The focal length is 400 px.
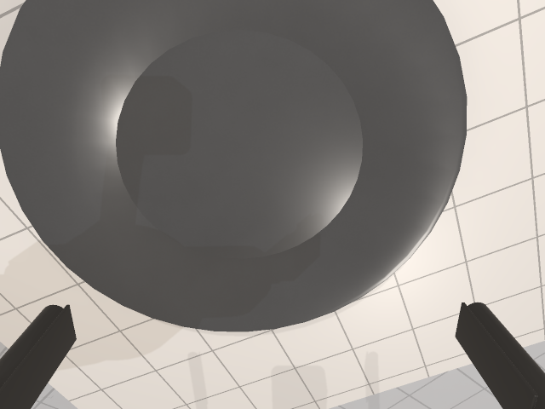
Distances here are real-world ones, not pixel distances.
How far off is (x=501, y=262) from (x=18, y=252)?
0.956 ft

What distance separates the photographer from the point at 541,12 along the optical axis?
18.3 cm

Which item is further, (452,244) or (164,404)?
(164,404)

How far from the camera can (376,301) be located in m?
0.267

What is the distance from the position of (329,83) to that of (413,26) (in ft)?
0.137

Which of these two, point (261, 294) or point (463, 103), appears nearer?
point (463, 103)

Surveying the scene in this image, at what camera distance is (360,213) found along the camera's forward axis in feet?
0.727

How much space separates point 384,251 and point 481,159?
7.2 centimetres

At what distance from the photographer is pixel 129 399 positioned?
29.9 centimetres

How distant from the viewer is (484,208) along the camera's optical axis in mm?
235

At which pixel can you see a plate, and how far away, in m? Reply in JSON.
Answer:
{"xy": [232, 148], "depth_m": 0.201}

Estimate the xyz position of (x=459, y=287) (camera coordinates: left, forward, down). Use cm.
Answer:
(-12.3, 26.6, 5.5)

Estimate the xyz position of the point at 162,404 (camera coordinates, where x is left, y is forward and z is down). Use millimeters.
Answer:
(84, 305, 151)

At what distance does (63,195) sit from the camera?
0.197 m

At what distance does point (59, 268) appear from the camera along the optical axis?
0.235 metres

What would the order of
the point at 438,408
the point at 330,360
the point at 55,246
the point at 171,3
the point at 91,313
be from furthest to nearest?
the point at 438,408 > the point at 330,360 > the point at 91,313 > the point at 55,246 > the point at 171,3

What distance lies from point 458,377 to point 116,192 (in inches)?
11.37

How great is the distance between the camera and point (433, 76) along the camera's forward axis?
7.04 inches
